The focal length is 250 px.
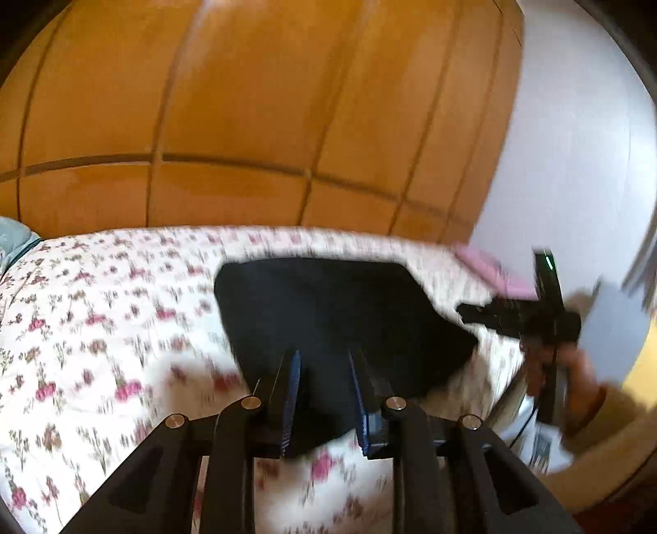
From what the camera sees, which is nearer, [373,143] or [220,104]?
[220,104]

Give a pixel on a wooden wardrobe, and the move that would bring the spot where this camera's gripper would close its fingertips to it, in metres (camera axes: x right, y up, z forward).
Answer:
(255, 111), offset (-0.150, 0.421, 0.322)

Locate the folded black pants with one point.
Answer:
[341,316]

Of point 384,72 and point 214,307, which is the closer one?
point 214,307

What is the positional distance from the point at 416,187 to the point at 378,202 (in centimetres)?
19.5

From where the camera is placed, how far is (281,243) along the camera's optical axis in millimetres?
549

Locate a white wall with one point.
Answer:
[575,144]

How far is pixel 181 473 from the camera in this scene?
0.044 meters

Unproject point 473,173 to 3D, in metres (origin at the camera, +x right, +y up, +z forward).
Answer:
(0.729, 0.537, 0.979)

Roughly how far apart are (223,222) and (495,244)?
52.49 inches

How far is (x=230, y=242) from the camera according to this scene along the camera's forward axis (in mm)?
484

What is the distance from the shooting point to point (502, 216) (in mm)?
1091

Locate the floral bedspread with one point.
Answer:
(103, 321)

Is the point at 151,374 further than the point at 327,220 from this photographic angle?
No

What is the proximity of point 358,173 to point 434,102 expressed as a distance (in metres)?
0.420

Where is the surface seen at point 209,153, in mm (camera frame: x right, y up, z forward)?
(-247, 288, 459)

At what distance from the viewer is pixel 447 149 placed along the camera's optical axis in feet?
2.630

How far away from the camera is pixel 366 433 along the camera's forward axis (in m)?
0.066

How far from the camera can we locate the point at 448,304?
53.0 centimetres

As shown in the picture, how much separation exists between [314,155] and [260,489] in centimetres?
66.4

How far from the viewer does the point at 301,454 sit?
6.76 inches
